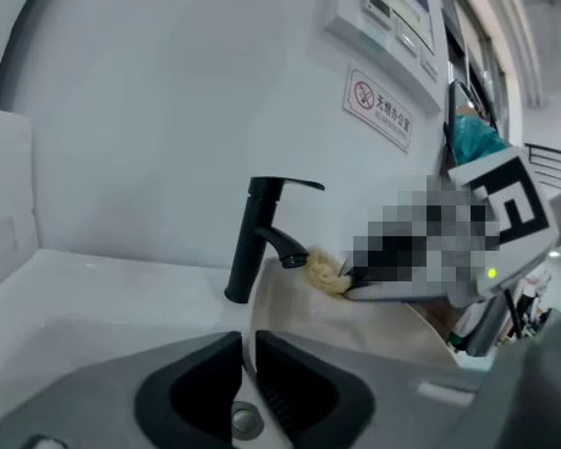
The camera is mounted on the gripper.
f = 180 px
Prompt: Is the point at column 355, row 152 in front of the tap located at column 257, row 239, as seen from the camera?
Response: No

